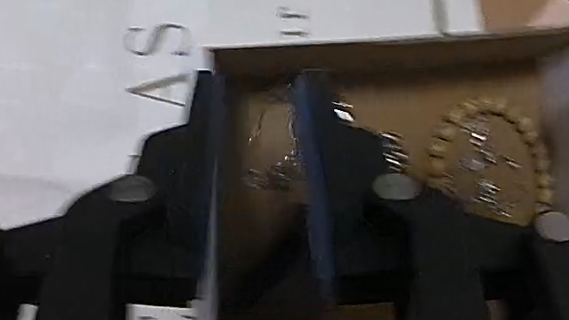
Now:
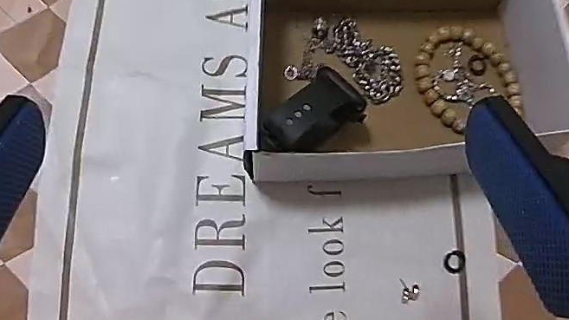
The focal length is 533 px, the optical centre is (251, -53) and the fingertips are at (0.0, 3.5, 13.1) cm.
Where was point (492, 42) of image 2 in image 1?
[529, 113]
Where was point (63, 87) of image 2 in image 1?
out of view
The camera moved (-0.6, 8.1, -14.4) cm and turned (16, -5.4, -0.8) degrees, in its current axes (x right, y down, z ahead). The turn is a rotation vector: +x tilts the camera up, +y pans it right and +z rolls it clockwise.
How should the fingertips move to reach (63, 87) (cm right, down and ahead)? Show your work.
Same point in image 1: out of view, so can't triangulate
Depth by eye ≈ 32.4 cm
Right of the camera ≈ -12.2 cm
Down from the camera ≈ 9.1 cm
Offset = (right, down, depth) − fingertips = (-12.2, 9.1, 32.4) − (0.0, 3.5, 13.1) = (-12.2, 5.6, 19.3) cm
Between the fingers? no
